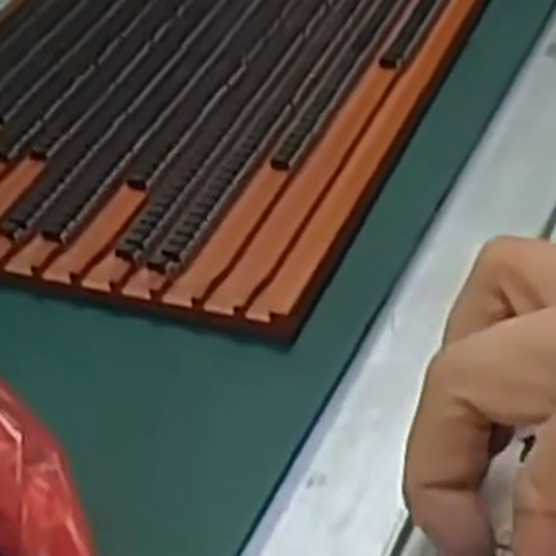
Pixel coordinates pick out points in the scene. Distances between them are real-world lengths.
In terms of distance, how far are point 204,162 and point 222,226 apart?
35 mm

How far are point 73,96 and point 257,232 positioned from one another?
4.22 inches

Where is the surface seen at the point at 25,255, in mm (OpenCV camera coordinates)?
(-77, -6, 369)

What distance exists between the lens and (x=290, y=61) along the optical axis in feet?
1.423

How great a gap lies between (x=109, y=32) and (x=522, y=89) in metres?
0.157

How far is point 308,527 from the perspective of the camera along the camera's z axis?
0.282m

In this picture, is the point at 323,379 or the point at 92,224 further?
the point at 92,224

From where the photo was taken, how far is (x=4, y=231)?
37.7cm

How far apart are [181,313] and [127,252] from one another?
28mm

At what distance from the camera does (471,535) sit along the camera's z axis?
0.848ft

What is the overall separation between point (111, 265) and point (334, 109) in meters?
0.101

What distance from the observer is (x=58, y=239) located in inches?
14.65

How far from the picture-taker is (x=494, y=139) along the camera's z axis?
39.8cm

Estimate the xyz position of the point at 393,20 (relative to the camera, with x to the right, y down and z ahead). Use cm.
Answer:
(4.2, -9.3, 44.1)

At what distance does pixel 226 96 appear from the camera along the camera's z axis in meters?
0.424

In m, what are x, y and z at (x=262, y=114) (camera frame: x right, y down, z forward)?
(-0.005, -0.055, 0.411)

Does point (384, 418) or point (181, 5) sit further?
point (181, 5)

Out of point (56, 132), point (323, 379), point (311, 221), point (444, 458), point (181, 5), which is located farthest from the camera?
point (181, 5)

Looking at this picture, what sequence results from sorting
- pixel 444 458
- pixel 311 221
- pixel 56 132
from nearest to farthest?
pixel 444 458 → pixel 311 221 → pixel 56 132

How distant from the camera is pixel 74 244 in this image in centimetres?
36.9

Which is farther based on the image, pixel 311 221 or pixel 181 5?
pixel 181 5

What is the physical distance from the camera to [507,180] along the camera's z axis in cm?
38.0

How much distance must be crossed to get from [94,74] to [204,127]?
60 millimetres
